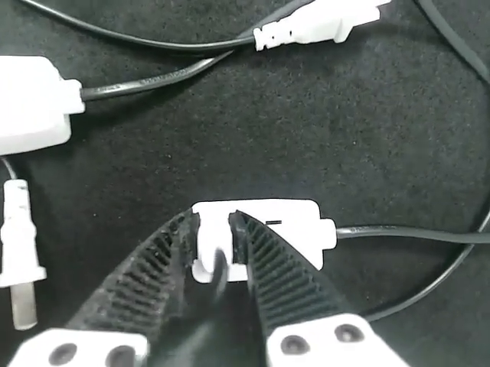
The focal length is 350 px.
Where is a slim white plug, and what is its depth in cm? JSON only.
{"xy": [321, 27], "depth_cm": 13.4}
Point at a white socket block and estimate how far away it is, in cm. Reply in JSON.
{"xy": [301, 228], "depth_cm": 13.3}
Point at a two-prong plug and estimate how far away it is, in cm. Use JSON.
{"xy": [19, 252], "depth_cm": 12.0}
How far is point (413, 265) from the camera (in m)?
0.15
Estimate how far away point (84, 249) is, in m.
0.14
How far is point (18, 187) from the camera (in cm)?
12.8
